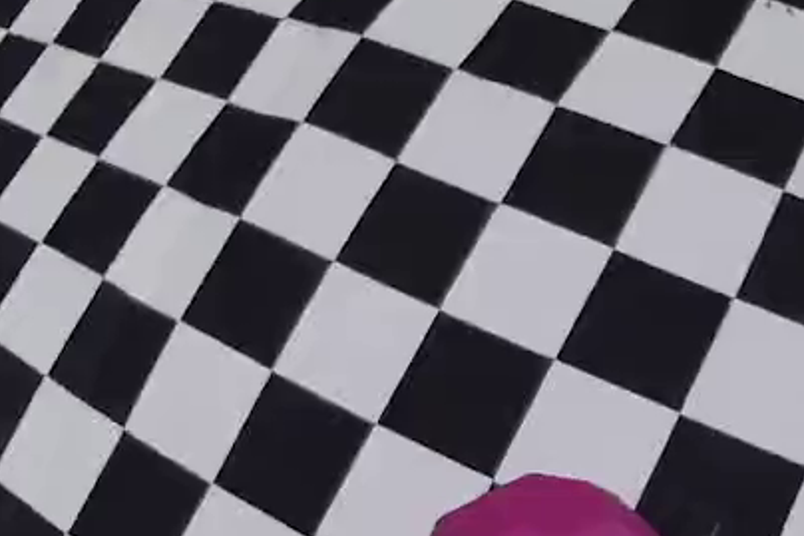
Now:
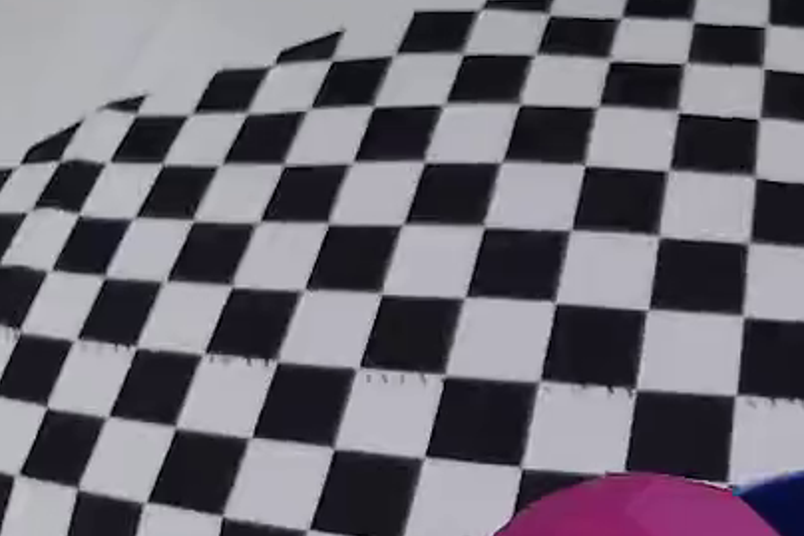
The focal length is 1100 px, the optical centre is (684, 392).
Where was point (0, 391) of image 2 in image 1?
out of view
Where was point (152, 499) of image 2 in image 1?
[672, 144]
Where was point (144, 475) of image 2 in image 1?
[662, 112]
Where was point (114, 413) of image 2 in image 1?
[620, 29]
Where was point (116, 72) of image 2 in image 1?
out of view
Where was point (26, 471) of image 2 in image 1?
[466, 68]
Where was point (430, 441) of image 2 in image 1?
out of view
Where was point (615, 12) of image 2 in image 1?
out of view
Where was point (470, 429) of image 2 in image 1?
out of view
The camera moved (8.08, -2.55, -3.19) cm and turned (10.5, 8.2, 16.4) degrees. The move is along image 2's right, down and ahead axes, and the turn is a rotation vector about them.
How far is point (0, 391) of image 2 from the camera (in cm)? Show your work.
Same point in image 1: out of view, so can't triangulate
Estimated depth: about 22.2 cm
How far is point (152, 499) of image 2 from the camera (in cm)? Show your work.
Same point in image 1: (672, 144)
Lens distortion: too large to triangulate
Estimated depth: about 20.8 cm
